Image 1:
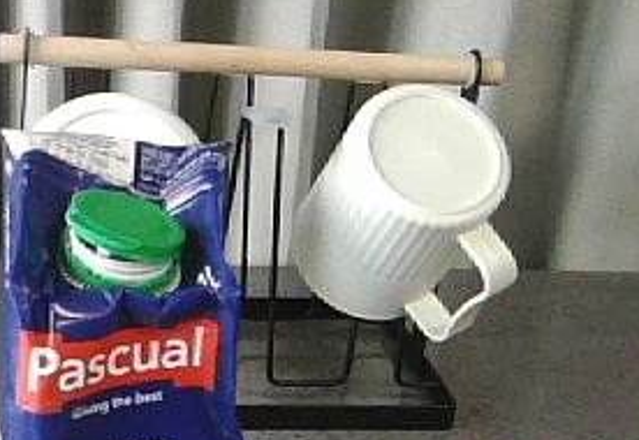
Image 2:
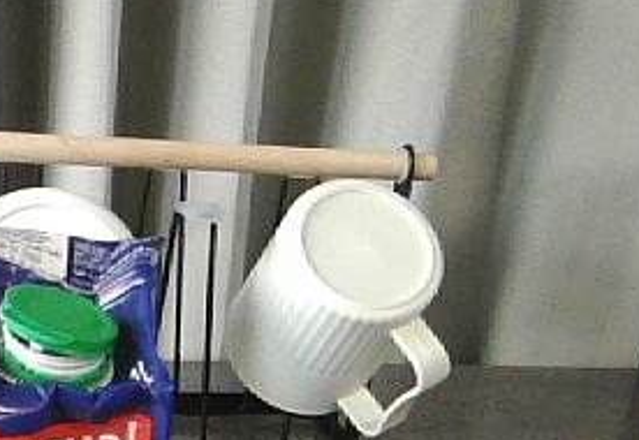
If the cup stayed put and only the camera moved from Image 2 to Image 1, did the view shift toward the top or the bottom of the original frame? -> the bottom
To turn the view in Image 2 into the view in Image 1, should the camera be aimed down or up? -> down
